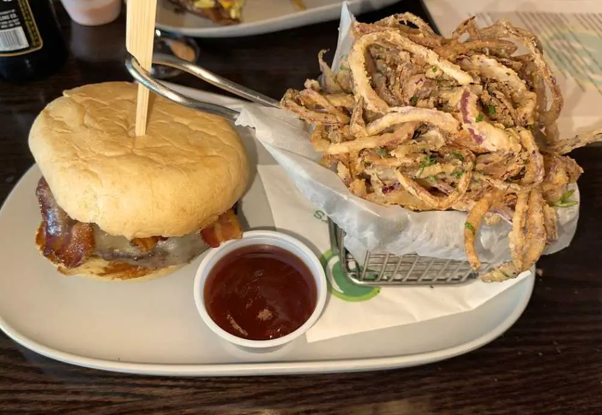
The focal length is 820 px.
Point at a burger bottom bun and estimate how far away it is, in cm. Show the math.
Pixel: (114, 270)
Opposite edges: (40, 253), (186, 264)
Size in pixels = √((186 − 40)² + (264 − 253)²) = 146 px
Physical size ≈ 7.7 cm
Depth = focal length × physical size ÷ size in pixels = 820 × 7.7 ÷ 146 = 43.2 cm
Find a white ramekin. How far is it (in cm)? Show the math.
Pixel: (261, 240)
Opposite edges: (195, 294), (322, 271)
Size in pixels = √((322 − 195)² + (294 − 271)²) = 129 px
Physical size ≈ 6.7 cm
Depth = focal length × physical size ÷ size in pixels = 820 × 6.7 ÷ 129 = 42.6 cm
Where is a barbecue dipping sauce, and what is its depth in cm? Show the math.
Pixel: (260, 293)
Opposite edges: (203, 294), (316, 291)
Size in pixels = √((316 − 203)² + (294 − 291)²) = 113 px
Physical size ≈ 5.8 cm
Depth = focal length × physical size ÷ size in pixels = 820 × 5.8 ÷ 113 = 42.1 cm
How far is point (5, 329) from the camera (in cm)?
40.6
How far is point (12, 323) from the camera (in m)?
0.411
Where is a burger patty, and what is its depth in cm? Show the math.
Pixel: (113, 247)
Opposite edges: (37, 233), (239, 237)
Size in pixels = √((239 − 37)² + (237 − 233)²) = 202 px
Physical size ≈ 10.6 cm
Depth = focal length × physical size ÷ size in pixels = 820 × 10.6 ÷ 202 = 43.0 cm
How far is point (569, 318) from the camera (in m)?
0.437
